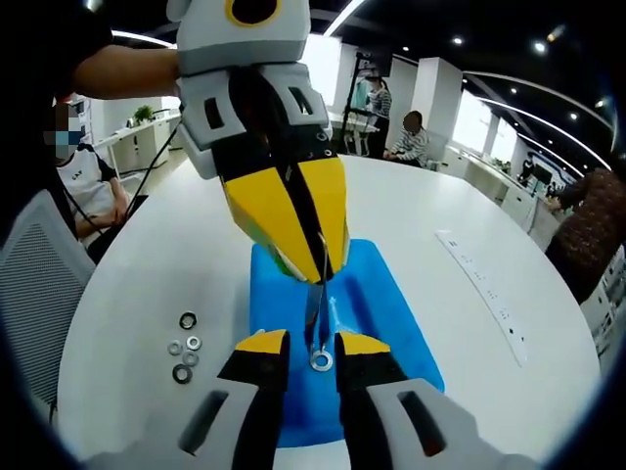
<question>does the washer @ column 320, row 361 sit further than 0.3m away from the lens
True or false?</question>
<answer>False.</answer>
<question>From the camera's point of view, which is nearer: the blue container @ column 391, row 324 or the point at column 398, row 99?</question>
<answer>The blue container @ column 391, row 324.</answer>
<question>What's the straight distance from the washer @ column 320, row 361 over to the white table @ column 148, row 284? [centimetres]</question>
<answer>20.8cm.</answer>
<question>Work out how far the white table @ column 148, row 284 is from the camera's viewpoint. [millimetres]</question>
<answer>181mm.</answer>
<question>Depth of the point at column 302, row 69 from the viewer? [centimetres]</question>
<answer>9.9cm.</answer>
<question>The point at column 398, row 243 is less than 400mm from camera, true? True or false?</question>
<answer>True.</answer>
